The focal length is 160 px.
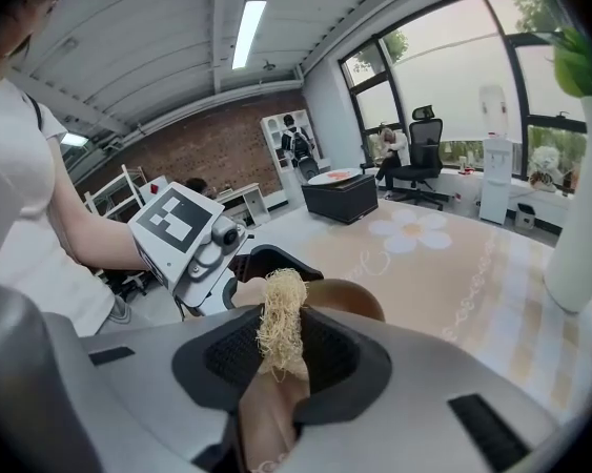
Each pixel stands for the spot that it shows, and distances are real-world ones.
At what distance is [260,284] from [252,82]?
3.915 meters

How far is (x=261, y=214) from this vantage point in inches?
123.46

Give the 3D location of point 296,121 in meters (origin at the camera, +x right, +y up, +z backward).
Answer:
(0.027, 2.403, -2.848)

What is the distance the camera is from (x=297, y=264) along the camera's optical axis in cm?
19.1

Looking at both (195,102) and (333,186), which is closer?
(333,186)

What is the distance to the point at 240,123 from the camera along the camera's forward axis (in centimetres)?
264.1

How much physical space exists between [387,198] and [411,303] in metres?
2.375

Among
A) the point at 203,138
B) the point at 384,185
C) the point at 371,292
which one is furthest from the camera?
the point at 203,138

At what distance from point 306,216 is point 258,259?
1.163 feet

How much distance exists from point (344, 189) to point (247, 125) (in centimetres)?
337.3

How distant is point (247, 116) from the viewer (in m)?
2.637

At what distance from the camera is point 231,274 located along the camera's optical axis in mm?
155

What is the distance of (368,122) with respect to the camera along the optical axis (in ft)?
7.832

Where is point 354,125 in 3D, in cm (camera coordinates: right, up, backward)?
(114.1, 207.2, -252.2)

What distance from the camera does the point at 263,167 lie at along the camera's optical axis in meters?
3.160

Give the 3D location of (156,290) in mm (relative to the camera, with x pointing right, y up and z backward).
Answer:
(-2196, -897, -1935)

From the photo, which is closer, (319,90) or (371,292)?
(371,292)

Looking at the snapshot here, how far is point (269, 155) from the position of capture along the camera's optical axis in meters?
3.109

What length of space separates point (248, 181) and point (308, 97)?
2.363 metres

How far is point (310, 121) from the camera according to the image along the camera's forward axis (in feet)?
10.313

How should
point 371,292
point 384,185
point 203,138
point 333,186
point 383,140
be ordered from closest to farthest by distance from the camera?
point 371,292
point 333,186
point 383,140
point 384,185
point 203,138

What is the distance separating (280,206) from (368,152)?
87.16 inches

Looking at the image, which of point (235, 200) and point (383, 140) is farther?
point (235, 200)
